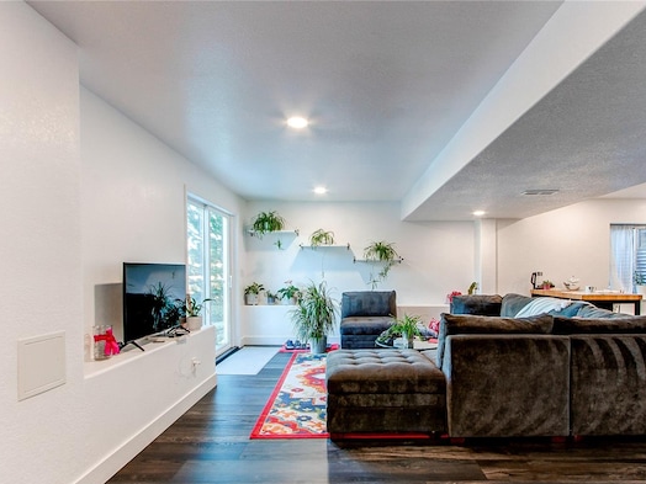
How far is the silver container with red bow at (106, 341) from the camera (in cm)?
234.4
